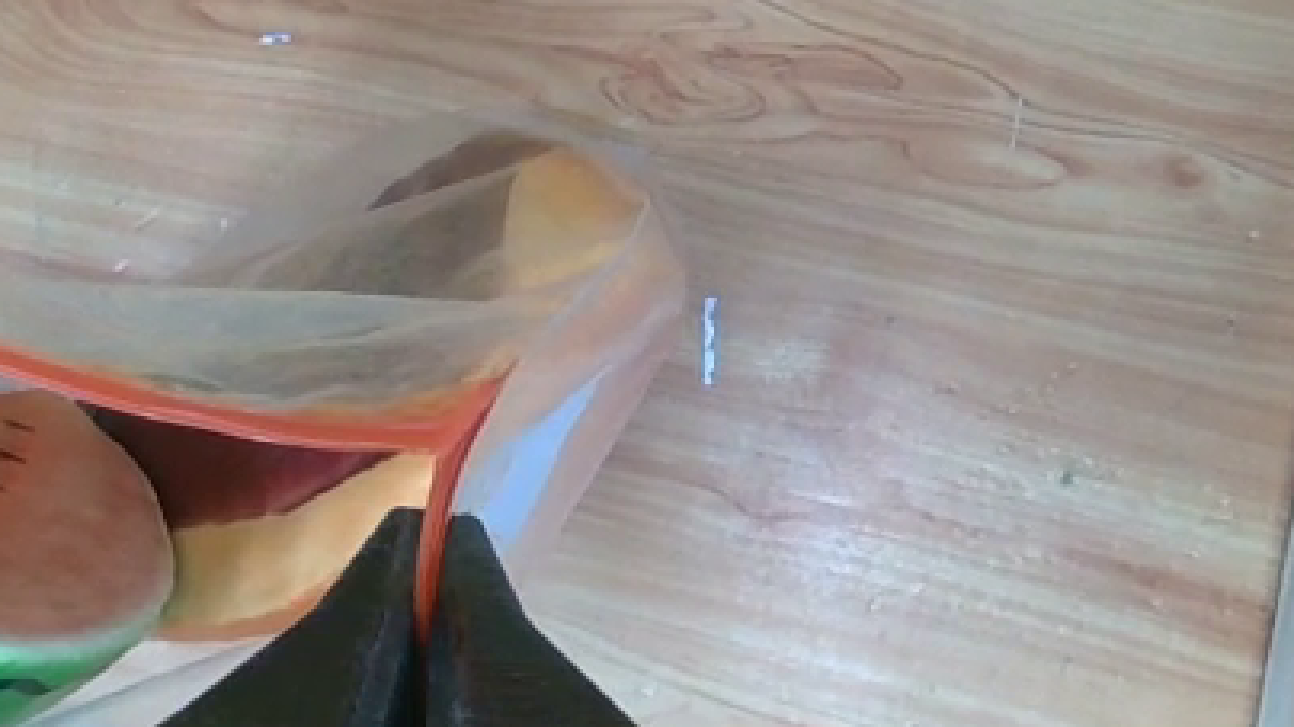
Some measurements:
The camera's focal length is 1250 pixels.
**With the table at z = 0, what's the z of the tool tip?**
0.224 meters

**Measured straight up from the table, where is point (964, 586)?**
0.000 meters

